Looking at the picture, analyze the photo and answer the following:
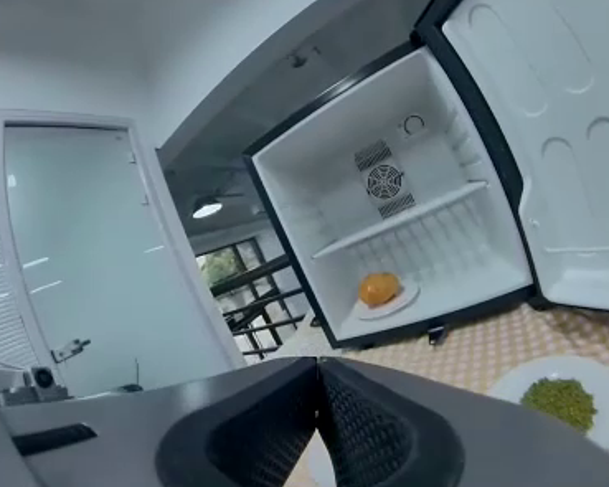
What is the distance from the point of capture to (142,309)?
55.36 inches

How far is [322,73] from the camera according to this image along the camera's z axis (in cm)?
285.8

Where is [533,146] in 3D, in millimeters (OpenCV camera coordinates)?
(269, -115, 216)

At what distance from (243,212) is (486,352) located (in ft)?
13.206

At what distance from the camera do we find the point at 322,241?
1.940ft

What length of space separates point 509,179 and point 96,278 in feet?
6.000

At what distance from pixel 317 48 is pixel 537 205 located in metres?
3.309

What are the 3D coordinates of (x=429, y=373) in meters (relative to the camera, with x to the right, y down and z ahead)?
(0.192, 0.204, 0.335)

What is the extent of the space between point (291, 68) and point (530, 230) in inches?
121.99

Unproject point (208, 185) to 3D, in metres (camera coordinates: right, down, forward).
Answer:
(-1.496, -0.894, 3.715)

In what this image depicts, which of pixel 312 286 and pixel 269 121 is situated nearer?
pixel 312 286

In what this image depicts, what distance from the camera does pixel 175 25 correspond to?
152.5 cm

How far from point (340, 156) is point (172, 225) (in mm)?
1505

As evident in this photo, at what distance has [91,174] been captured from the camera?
138.9cm

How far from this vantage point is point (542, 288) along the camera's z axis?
234 mm

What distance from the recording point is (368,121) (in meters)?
0.505

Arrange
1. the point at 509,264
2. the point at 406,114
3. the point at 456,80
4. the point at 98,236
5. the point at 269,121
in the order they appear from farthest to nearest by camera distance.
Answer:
the point at 269,121 → the point at 98,236 → the point at 406,114 → the point at 509,264 → the point at 456,80

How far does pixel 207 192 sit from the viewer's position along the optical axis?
148.50 inches

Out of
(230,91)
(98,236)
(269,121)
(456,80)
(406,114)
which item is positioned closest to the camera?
(456,80)

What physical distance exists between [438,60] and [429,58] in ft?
0.133

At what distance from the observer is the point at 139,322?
1.362 m

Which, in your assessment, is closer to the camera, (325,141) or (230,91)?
(325,141)
